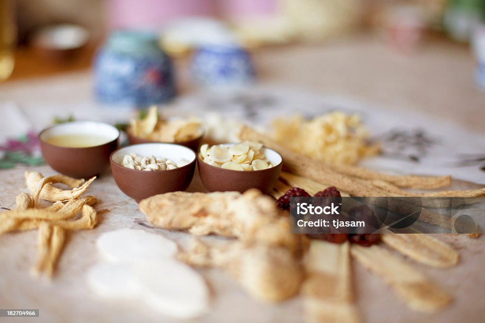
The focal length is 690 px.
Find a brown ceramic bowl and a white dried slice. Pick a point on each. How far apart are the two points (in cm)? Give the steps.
Brown ceramic bowl: pixel (241, 177), depth ≈ 45.9 cm
White dried slice: pixel (134, 245), depth ≈ 43.0 cm
Gap in the image plane ≈ 7.9 cm
Depth gap = 45.9 - 43.0 = 2.9 cm
Straight-line distance = sqrt(gap in the image plane^2 + depth gap^2) = sqrt(7.9^2 + 2.9^2) = 8.4 cm
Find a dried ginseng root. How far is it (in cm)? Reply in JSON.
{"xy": [252, 267], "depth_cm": 39.8}
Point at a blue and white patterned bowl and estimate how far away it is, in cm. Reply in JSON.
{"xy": [133, 71], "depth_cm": 71.0}
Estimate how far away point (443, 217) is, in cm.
47.6
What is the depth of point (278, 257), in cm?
39.9
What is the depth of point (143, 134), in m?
0.526
